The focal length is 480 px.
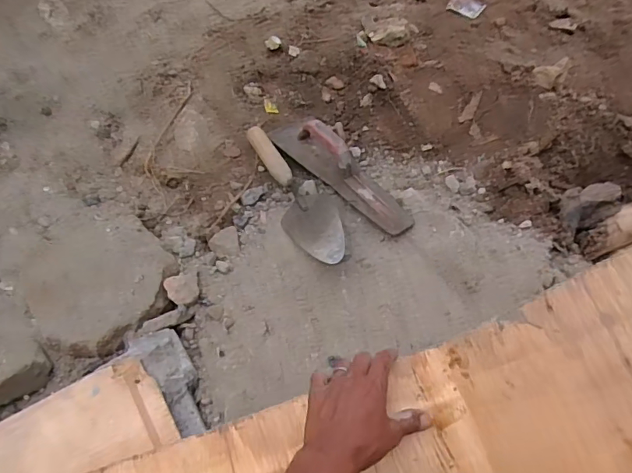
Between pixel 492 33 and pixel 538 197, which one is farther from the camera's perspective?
pixel 492 33

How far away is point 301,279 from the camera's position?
2.323ft

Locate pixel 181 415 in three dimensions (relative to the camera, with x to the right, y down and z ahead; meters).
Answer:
(-0.170, 0.228, 0.608)

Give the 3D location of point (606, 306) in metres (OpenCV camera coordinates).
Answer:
(0.222, 0.054, 0.366)

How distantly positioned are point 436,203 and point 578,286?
0.415m

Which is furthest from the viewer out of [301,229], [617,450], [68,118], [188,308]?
[68,118]

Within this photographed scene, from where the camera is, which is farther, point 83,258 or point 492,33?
point 492,33

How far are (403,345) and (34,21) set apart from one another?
1.033 metres

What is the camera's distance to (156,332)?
651mm

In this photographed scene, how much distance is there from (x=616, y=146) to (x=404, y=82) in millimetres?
411

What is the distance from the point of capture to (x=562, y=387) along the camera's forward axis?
40.1cm

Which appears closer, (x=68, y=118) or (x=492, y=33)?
(x=68, y=118)

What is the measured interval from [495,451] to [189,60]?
854 millimetres

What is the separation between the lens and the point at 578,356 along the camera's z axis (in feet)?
1.269

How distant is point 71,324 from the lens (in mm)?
653

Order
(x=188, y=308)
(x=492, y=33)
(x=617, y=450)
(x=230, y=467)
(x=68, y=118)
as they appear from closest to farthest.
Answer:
(x=617, y=450), (x=230, y=467), (x=188, y=308), (x=68, y=118), (x=492, y=33)

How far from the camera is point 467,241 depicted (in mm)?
732

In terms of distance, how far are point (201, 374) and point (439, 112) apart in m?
0.620

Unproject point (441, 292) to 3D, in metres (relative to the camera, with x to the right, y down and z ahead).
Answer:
(0.186, 0.084, 0.708)

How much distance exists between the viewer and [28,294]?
68.5 cm

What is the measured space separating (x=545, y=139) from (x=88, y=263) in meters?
0.789

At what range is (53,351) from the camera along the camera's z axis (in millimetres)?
649

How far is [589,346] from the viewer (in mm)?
379
